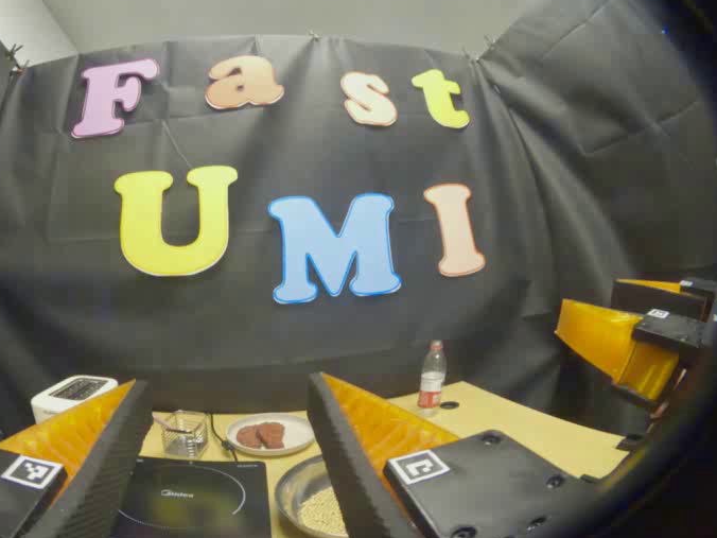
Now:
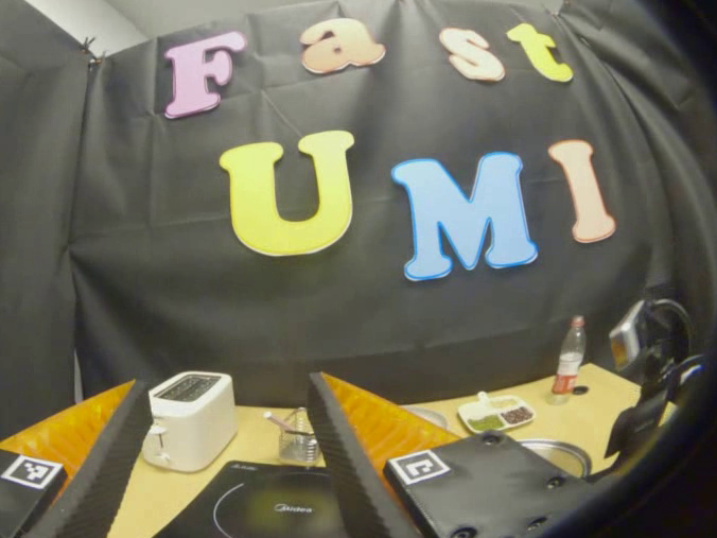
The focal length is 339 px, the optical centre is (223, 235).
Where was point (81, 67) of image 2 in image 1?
[3, 75]
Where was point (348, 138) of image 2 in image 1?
[232, 173]
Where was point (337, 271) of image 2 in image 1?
[213, 291]
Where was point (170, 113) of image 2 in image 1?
[76, 133]
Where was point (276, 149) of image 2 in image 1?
[166, 178]
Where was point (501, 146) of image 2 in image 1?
[376, 188]
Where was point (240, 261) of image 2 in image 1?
[126, 277]
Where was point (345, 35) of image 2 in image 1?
[250, 73]
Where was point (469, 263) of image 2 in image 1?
[334, 291]
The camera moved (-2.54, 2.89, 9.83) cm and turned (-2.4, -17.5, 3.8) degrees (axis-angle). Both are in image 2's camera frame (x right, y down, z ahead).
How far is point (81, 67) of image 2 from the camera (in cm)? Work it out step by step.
Match in image 1: (3, 75)
Lens distortion: too large to triangulate
Estimated depth ≈ 116.2 cm
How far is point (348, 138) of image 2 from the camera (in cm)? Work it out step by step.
Match in image 1: (232, 173)
Lens distortion: too large to triangulate
Estimated depth ≈ 79.3 cm
